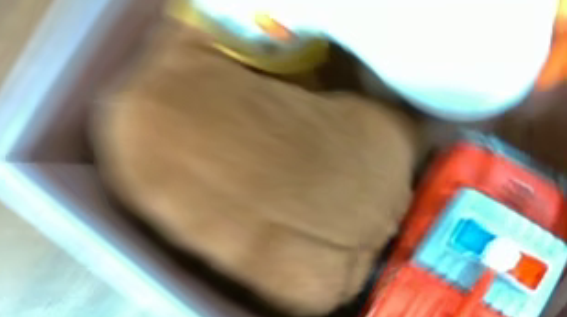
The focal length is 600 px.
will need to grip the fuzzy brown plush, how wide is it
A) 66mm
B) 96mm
A)
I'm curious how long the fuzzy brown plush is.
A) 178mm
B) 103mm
B)
